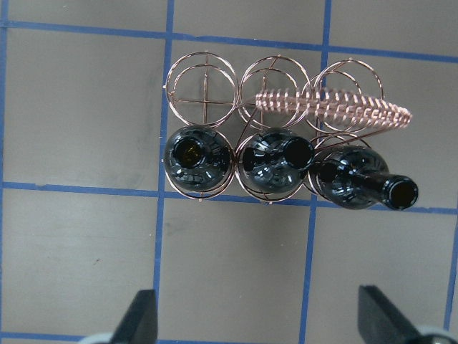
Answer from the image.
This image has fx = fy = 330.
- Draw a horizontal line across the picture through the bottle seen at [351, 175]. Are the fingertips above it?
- No
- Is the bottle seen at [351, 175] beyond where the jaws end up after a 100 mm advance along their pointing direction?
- Yes
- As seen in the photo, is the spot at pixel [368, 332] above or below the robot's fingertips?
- Below
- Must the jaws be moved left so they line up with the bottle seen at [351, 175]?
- No
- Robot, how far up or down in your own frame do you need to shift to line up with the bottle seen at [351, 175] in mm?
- Up 38 mm
